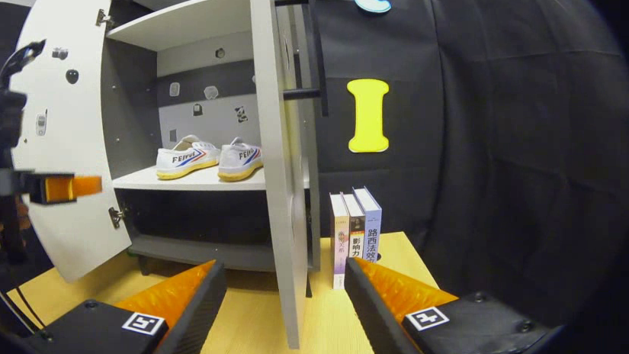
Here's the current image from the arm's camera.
Give me the range from the camera to the shoe cabinet at (187, 252). (in cm) Round it. 49 centimetres
Give me the range from the camera to the point at (448, 226). (in cm) Round it. 93 centimetres
Give me the range from the camera to the point at (235, 252). (in cm) Round it. 51 centimetres
Give me the range from the camera to the point at (179, 202). (in cm) Round it. 76 centimetres
